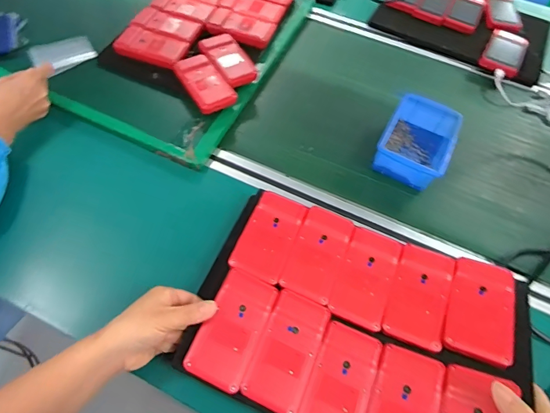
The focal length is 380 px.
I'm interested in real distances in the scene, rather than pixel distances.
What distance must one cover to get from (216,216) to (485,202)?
0.450 meters

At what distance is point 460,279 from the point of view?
18.46 inches

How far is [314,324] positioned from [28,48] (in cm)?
68.3

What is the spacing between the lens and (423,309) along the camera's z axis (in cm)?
44.7

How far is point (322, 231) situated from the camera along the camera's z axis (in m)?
0.487

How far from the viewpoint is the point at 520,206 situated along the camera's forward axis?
64.9 cm

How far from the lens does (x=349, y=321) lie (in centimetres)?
43.4

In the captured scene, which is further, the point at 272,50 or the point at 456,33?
the point at 456,33

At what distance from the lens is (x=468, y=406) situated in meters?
0.378

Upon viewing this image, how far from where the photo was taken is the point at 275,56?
2.379 feet

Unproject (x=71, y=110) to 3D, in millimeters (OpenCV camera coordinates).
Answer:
(-333, -156, 588)

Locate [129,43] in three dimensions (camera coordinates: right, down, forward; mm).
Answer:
(-260, -290, 654)

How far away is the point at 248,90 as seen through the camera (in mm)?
673

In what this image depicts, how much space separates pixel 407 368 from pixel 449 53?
67.1 centimetres

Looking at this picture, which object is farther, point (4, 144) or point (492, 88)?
point (492, 88)

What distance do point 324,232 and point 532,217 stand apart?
367 mm

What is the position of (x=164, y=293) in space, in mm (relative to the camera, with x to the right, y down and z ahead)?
(-125, 97, 412)

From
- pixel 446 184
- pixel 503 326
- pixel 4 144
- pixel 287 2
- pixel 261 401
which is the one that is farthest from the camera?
pixel 287 2

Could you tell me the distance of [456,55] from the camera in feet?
2.662

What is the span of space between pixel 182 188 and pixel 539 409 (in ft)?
1.633

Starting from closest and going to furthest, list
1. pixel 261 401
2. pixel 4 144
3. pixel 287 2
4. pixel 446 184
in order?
pixel 261 401, pixel 4 144, pixel 446 184, pixel 287 2

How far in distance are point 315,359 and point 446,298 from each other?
0.170 m

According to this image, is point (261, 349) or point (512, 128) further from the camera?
point (512, 128)
